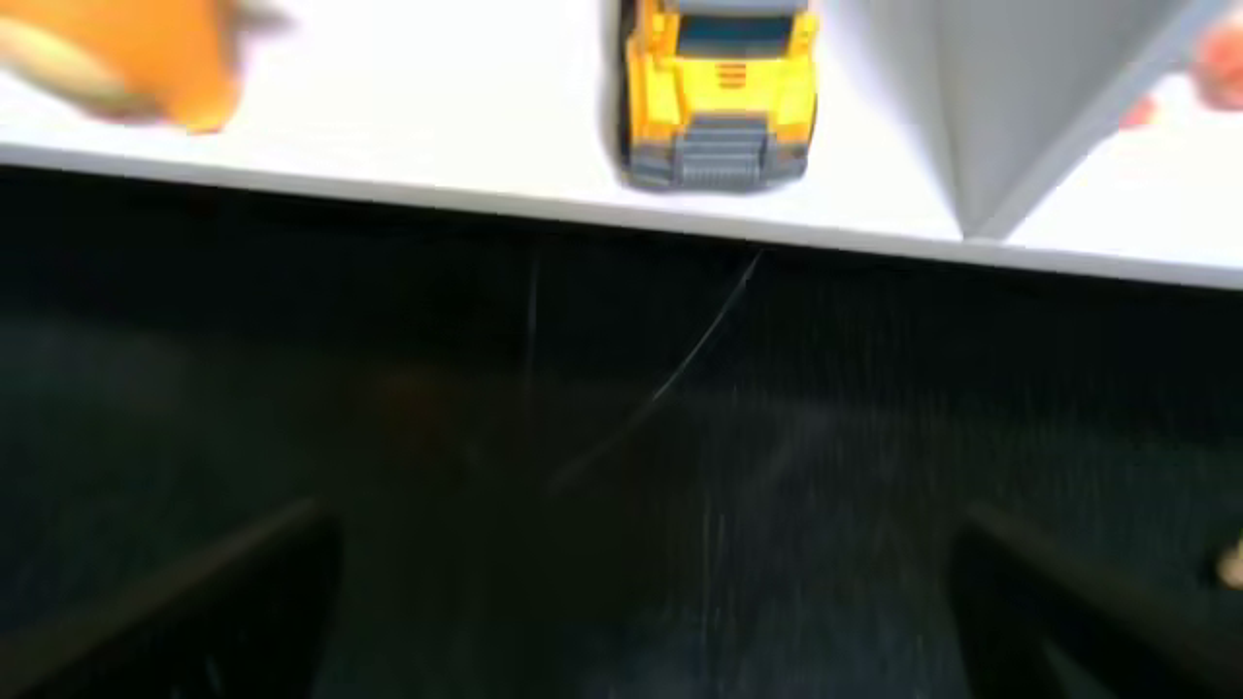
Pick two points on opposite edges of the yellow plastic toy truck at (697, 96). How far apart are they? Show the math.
True size ~ 5.6 cm
Opposite edges: (626, 96), (816, 96)
Size in pixels = 816 - 626 = 190 px
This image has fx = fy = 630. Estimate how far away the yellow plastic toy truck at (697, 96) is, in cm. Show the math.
Distance = focal length * true size / size in pixels = 630 * 5.6 / 190 = 18.6 cm
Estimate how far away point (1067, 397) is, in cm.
29.1
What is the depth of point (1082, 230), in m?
0.209
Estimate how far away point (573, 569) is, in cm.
25.4
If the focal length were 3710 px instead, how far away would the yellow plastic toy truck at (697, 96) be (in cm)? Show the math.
Distance = focal length * true size / size in pixels = 3710 * 5.6 / 190 = 109.3 cm
